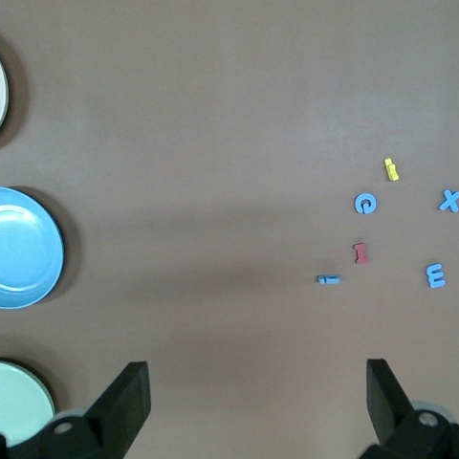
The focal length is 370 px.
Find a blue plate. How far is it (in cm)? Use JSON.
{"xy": [18, 239], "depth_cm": 60.1}
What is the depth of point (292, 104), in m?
0.552
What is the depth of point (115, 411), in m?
0.118
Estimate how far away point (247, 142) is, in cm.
56.4
